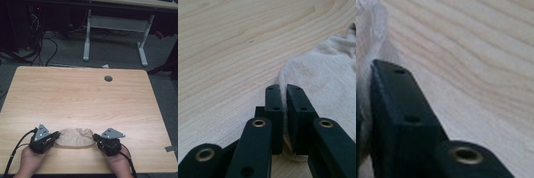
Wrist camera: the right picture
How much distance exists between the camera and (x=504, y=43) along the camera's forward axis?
0.171 meters

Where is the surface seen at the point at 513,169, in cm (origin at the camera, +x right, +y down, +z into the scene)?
(2.1, 2.6, 13.9)

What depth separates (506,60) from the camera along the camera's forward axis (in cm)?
16.6

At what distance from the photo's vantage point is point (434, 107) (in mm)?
146

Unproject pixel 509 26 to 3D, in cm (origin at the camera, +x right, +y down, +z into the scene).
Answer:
(2.5, -2.6, 17.7)

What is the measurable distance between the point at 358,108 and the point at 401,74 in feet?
0.062

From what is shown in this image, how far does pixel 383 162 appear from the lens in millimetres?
82

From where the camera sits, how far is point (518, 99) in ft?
0.512

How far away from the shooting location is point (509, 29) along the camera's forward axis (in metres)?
0.176

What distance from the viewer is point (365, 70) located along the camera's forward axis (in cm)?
10.7

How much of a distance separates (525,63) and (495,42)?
1.4cm

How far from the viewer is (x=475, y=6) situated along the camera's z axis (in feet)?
0.593

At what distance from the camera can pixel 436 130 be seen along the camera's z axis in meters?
0.077

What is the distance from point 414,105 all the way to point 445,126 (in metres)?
0.061

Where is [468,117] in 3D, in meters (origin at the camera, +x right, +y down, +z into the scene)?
(0.007, 0.010, 0.147)

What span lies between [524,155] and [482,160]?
2.87 inches

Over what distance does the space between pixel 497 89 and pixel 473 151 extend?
83 millimetres

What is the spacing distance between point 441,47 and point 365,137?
0.077 metres
